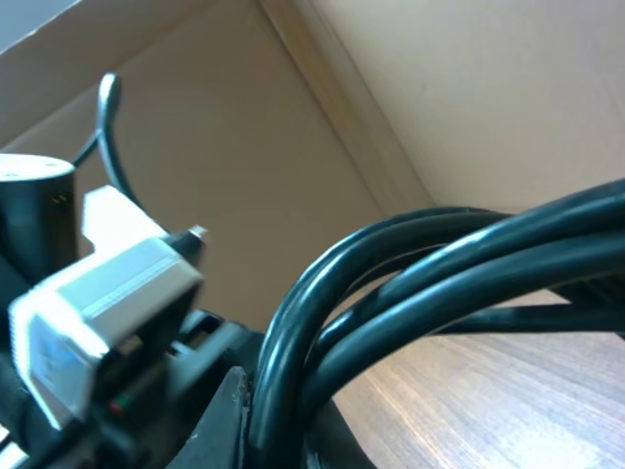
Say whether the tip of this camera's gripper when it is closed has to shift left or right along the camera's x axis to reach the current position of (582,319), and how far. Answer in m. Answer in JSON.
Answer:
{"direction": "right", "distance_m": 0.060}

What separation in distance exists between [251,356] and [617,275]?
125 mm

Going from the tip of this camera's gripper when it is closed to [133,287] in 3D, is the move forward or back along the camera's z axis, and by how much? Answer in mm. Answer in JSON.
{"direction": "forward", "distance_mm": 18}

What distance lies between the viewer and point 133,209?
130mm

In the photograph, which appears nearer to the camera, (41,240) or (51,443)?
(51,443)

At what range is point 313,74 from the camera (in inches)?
34.39

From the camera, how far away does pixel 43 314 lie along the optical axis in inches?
4.11

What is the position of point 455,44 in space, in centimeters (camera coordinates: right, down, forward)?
(20.1, -26.9, 61.4)

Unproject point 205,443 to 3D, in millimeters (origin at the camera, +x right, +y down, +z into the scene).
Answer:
(-16, 30, 60)

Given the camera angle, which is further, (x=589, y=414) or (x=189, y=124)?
(x=189, y=124)

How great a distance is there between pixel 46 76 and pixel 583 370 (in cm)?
97.0

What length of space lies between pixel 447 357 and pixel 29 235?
46.3cm

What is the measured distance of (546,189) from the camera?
2.118ft

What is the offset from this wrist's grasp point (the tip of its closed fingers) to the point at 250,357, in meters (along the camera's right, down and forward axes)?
(-0.017, 0.015, 0.073)

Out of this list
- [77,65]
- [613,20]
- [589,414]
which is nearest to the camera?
[589,414]

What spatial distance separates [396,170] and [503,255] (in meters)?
0.878

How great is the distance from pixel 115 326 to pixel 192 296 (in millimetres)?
28

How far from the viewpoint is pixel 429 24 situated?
0.629 meters

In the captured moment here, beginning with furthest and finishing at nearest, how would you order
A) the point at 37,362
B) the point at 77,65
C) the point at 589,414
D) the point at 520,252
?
the point at 77,65, the point at 589,414, the point at 37,362, the point at 520,252

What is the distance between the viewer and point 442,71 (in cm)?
67.1

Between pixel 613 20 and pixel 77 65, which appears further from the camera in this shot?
pixel 77 65

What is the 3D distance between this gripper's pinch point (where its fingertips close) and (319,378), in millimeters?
22

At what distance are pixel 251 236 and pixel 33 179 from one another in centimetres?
71.5

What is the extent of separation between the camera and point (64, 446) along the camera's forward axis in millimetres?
130

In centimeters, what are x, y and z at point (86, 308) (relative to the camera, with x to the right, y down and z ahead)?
(-5.8, 1.9, 10.3)

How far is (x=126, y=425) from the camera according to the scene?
0.431ft

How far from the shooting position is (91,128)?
31.96 inches
